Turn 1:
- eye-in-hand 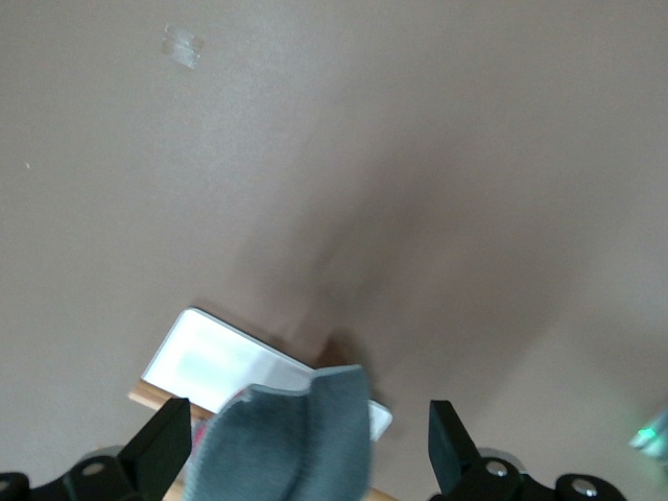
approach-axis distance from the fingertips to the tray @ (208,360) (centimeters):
22.6
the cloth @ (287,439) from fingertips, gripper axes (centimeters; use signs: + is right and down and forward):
-2.9, 9.5, 14.5
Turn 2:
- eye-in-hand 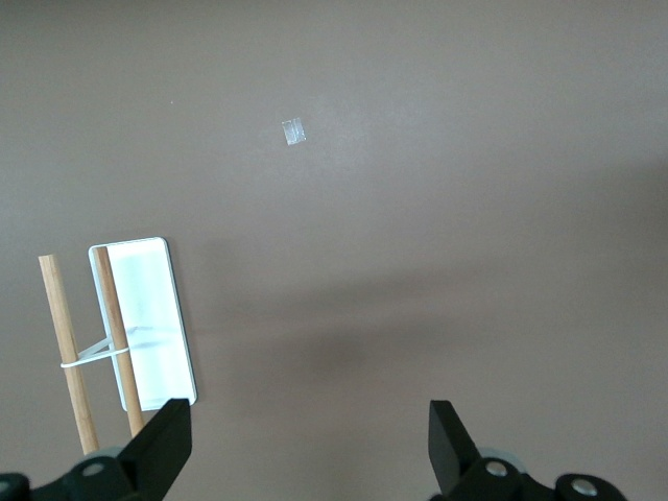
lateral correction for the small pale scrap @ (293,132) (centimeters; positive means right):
-4.6
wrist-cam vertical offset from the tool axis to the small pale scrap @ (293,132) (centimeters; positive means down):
-18.9
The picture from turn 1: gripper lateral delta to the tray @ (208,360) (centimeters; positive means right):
-11.6
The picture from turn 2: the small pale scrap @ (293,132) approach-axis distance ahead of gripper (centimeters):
37.5
